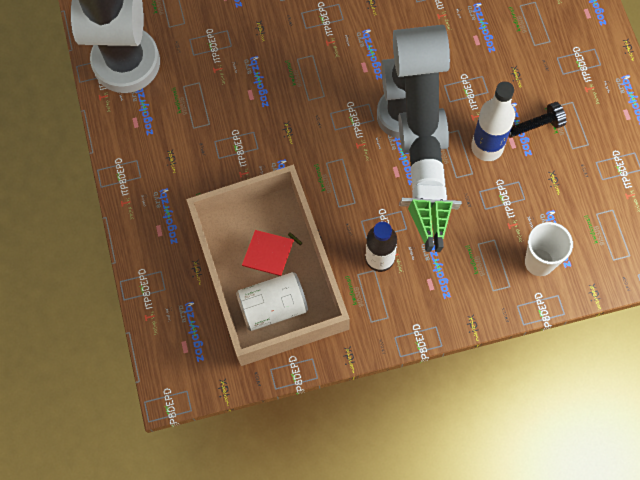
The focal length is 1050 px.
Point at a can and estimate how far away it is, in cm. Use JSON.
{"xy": [272, 301], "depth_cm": 179.4}
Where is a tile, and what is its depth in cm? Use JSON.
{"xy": [267, 252], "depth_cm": 184.6}
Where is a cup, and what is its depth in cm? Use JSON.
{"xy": [547, 248], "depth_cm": 187.5}
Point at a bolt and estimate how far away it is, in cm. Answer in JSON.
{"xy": [551, 117], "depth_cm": 194.1}
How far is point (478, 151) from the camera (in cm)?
192.9
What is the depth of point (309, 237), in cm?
190.7
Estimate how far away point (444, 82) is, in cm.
200.5
